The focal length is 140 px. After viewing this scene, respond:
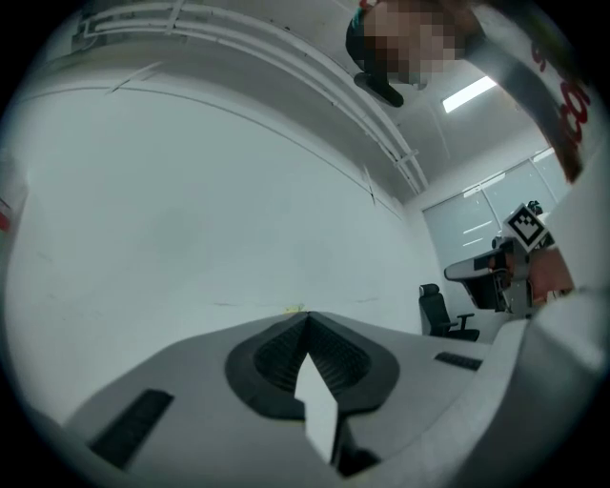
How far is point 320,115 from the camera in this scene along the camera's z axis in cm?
146.6

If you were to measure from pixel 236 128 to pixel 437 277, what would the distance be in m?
2.75

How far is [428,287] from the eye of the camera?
1.51 m

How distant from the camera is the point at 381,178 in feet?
6.65

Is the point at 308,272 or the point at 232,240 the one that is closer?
the point at 232,240

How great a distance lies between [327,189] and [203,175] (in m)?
0.71

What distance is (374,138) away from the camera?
128.4cm

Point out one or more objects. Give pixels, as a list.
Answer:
- ceiling light (472,92)

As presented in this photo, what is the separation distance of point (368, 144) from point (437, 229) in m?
1.83

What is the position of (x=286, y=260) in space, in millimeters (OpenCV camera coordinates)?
(-77, 70, 569)

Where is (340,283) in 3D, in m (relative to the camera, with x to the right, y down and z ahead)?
(0.180, 0.208, 0.713)

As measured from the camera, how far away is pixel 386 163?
100.20 inches

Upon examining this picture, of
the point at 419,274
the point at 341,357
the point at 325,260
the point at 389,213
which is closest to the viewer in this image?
the point at 341,357

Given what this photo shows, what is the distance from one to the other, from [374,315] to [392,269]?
0.54 metres

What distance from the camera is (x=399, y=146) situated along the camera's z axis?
1.37 m

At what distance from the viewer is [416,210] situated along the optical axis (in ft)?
6.89

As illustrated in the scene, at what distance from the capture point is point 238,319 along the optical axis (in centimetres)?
39.3

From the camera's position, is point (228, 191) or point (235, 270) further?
point (228, 191)
